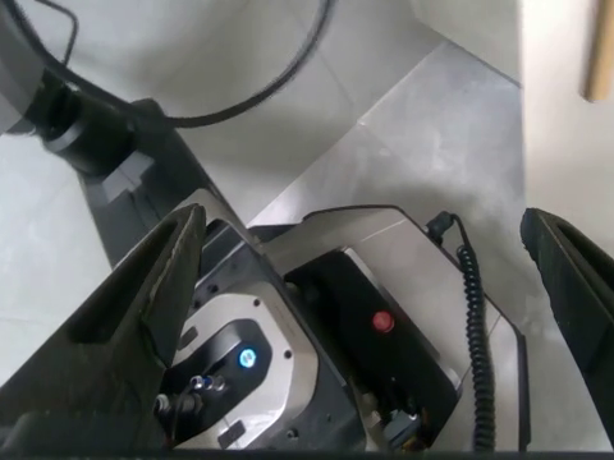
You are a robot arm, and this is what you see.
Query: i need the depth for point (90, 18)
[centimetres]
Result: It's about 61.5 cm away.
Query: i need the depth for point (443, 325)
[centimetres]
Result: It's about 55.8 cm away.
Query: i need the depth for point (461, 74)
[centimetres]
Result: It's about 84.8 cm away.
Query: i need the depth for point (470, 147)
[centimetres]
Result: It's about 80.2 cm away.
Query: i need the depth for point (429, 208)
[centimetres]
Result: It's about 81.8 cm away.
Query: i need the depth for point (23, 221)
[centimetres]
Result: It's about 67.1 cm away.
